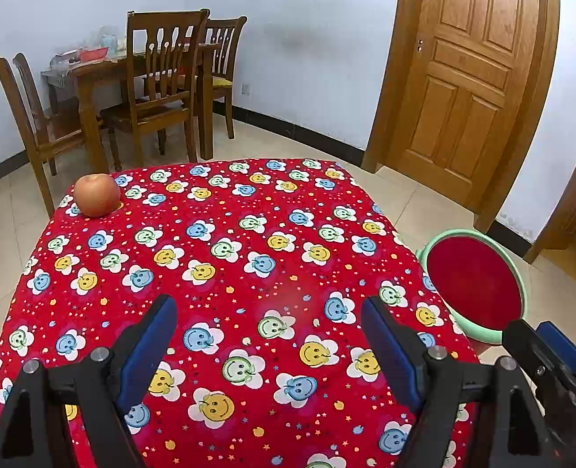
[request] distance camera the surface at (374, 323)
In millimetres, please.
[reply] Approx. 101 millimetres
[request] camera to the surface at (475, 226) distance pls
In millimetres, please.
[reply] Approx. 1481 millimetres
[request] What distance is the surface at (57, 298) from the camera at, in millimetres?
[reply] Approx. 228 millimetres
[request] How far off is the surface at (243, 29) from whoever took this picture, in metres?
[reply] Approx. 1.713 metres
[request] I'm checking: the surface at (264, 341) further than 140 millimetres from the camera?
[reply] Yes
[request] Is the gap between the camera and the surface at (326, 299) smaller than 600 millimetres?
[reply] Yes
